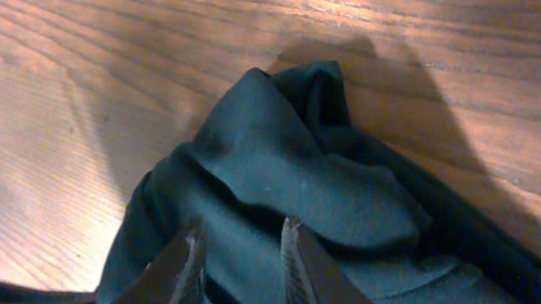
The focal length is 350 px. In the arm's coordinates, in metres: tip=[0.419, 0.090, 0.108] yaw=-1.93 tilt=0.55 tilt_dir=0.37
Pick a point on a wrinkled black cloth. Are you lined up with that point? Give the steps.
Wrinkled black cloth: pixel (277, 160)
Going straight down, the gripper lands at: (294, 197)
Offset right in the image ≈ -0.007 m
Offset up in the image ≈ 0.014 m
Image right, in the arm's axes = (cos(yaw), sin(yaw)) = (cos(-1.93), sin(-1.93)) = (-0.352, -0.936)
Image up, in the arm's axes = (-sin(yaw), cos(yaw)) = (0.936, -0.352)
Move = offset right × image right + offset up × image up = -0.007 × (-0.352, -0.936) + 0.014 × (0.936, -0.352) = (0.016, 0.002) m
Goal = tip + move = (0.419, 0.090) + (0.016, 0.002) = (0.435, 0.092) m
Length of the move = √(0.016² + 0.002²) = 0.016 m
Lined up (within 0.02 m)? 0.016 < 0.02, so yes
